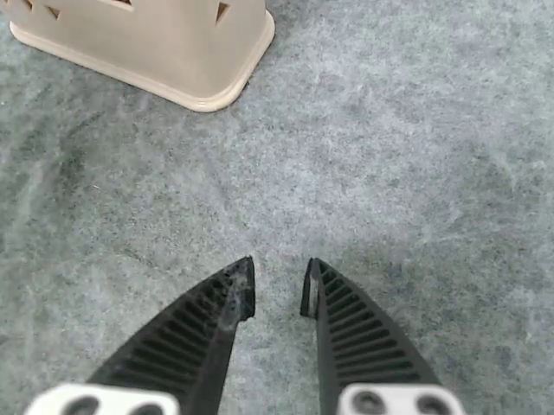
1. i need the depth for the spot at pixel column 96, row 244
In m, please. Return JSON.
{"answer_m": 0.172}
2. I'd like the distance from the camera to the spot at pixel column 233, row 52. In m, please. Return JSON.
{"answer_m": 0.184}
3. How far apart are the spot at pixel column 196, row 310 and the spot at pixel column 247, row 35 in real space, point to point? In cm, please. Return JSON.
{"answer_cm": 14.0}
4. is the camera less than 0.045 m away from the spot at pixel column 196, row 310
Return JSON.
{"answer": false}
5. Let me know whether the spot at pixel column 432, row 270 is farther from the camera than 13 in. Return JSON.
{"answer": false}
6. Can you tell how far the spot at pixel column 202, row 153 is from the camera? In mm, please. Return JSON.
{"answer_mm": 187}
